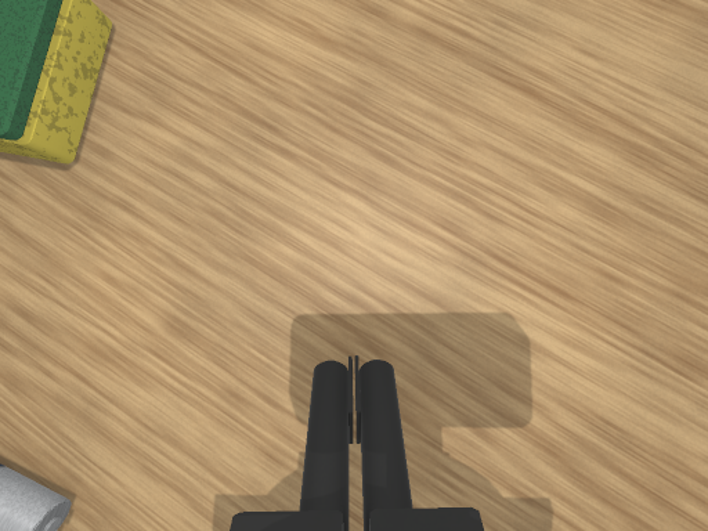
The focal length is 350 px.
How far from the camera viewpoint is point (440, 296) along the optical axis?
0.116 meters

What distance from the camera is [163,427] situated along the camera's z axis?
12.0cm

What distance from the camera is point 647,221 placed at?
0.113 meters

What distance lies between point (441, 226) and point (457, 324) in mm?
33

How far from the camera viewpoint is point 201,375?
0.121m

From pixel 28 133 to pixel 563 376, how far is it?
0.619 feet

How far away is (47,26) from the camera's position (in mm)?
113

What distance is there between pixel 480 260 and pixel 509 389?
4.2 cm

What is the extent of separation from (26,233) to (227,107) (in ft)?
0.292

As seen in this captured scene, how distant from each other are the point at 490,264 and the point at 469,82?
0.211ft

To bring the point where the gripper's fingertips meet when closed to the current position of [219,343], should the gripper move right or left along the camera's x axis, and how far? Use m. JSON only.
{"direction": "left", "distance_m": 0.046}

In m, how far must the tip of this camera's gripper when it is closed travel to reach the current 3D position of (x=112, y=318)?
0.089

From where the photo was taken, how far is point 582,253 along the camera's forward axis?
0.374 ft

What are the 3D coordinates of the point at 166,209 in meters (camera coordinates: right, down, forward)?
(-0.068, -0.020, 0.128)

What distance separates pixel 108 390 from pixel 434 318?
11.6 centimetres

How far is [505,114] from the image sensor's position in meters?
0.121

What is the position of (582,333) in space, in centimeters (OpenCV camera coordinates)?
(7.2, 2.2, 11.1)

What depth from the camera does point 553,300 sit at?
0.113 metres

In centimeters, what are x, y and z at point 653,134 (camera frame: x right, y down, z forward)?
(9.8, -4.3, 11.6)

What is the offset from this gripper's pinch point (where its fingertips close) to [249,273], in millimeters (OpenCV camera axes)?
(-36, -30, 16)

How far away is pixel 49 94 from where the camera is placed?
11.8 centimetres
